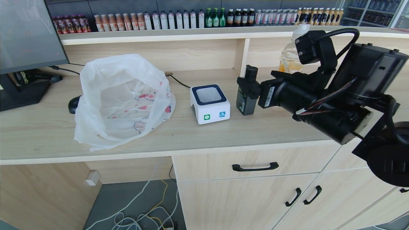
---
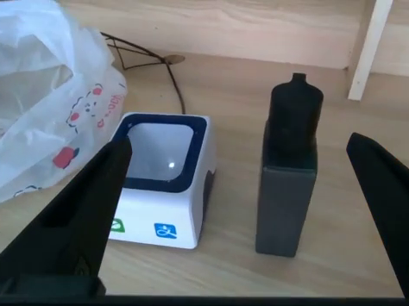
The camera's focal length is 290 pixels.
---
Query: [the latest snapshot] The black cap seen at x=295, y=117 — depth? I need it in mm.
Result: 169
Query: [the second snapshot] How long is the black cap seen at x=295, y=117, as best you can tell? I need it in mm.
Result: 54
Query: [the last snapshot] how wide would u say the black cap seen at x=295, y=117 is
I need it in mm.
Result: 29
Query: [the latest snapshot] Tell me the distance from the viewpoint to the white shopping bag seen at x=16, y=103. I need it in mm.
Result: 454
